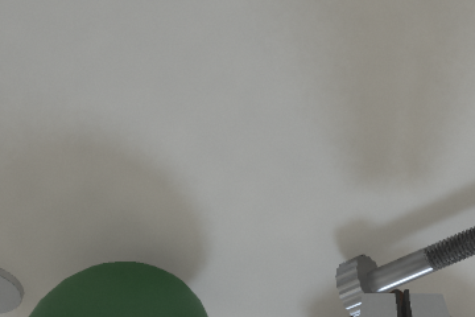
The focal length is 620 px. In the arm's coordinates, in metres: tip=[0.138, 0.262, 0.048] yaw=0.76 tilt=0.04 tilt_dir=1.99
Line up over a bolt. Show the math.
Bolt: pixel (424, 260)
Where the gripper would land: (388, 225)
Gap right in the image ≈ 0.008 m
Gap up in the image ≈ -0.002 m
Image right, in the arm's axes = (cos(yaw), sin(yaw)) = (cos(0.76), sin(0.76)) = (0.725, 0.689)
Image up, in the arm's axes = (-sin(yaw), cos(yaw)) = (-0.689, 0.725)
Move = gap right × image right + gap up × image up = 0.008 × (0.725, 0.689) + (-0.002) × (-0.689, 0.725) = (0.007, 0.004) m
New position = tip + move = (0.138, 0.262) + (0.007, 0.004) = (0.145, 0.266) m
Length of the move = √(0.007² + 0.004²) = 0.008 m
Lined up before the move (within 0.02 m)? 0.008 < 0.02, so yes
